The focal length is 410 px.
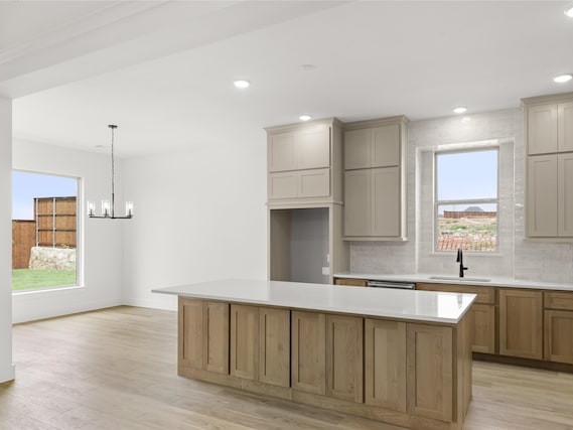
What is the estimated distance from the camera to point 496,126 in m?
4.74

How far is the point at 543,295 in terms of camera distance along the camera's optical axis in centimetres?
403

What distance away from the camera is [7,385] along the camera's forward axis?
362cm

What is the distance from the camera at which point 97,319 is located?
6.47 meters

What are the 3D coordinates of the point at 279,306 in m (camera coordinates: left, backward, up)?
(0.05, -3.19, -0.71)

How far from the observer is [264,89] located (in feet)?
13.5

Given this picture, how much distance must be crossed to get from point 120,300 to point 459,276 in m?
6.03

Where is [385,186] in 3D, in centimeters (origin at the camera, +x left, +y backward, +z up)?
(-124, -511, 35)

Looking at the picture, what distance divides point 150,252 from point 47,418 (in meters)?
4.67

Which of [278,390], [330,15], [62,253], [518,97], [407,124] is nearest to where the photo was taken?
[330,15]

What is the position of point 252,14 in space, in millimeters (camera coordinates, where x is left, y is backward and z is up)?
(185, -2239, 1090)

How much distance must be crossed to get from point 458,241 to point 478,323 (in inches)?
47.6

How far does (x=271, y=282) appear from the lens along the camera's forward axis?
419 cm

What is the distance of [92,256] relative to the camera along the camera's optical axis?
24.0 feet

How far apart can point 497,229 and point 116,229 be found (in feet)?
21.0

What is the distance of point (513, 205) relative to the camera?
476 cm

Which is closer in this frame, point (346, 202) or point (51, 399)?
point (51, 399)

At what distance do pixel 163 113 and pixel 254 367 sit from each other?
323 cm

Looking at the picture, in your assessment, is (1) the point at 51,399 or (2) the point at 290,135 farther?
(2) the point at 290,135

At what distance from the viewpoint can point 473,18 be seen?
2711 mm

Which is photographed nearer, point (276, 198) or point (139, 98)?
point (139, 98)

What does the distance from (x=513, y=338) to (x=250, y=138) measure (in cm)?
443

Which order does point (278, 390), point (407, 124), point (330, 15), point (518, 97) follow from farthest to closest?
point (407, 124), point (518, 97), point (278, 390), point (330, 15)
